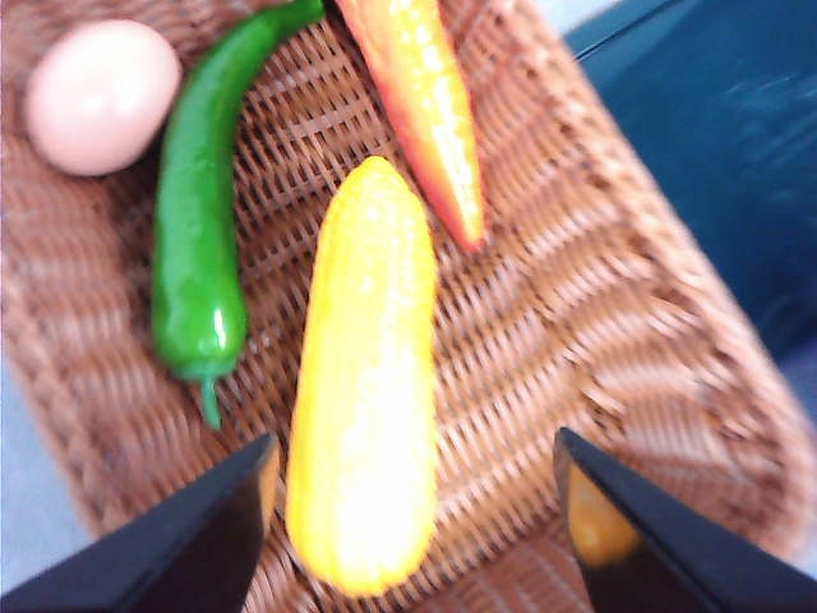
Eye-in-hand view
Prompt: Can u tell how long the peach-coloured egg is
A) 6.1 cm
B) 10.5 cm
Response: A

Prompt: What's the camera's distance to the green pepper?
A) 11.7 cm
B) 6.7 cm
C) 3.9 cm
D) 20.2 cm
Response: D

